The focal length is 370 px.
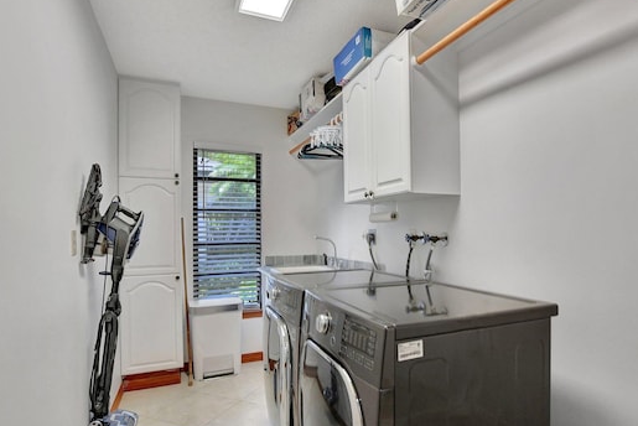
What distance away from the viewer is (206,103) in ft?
12.8

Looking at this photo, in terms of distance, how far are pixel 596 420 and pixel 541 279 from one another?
0.51 metres

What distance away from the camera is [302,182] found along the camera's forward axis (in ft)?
13.7

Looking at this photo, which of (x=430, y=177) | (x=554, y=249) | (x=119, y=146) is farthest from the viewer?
(x=119, y=146)

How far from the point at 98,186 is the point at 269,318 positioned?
121cm

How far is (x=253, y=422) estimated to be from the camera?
2596 millimetres

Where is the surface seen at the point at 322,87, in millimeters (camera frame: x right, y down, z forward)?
(42, -1039, 3152)

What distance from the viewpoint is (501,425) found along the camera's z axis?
43.1 inches

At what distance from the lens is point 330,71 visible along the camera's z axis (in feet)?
10.3

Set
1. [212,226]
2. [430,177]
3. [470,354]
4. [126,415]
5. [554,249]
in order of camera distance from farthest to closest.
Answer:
1. [212,226]
2. [126,415]
3. [430,177]
4. [554,249]
5. [470,354]

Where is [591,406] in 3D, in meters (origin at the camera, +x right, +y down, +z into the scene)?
(0.95, 0.68, 1.21)

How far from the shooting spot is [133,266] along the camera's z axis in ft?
10.9

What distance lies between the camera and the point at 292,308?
5.72 feet

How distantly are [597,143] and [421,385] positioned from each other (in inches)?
40.1

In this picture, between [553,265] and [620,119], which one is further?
[553,265]

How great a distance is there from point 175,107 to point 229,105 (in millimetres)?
611

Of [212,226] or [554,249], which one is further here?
[212,226]

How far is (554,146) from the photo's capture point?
4.57 ft

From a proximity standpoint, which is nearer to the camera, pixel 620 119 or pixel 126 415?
pixel 620 119

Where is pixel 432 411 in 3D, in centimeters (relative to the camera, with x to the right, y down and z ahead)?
(32, 55, 99)

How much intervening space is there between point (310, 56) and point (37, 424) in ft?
8.57

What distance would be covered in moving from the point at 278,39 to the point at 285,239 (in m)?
2.06

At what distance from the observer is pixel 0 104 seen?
3.88 feet
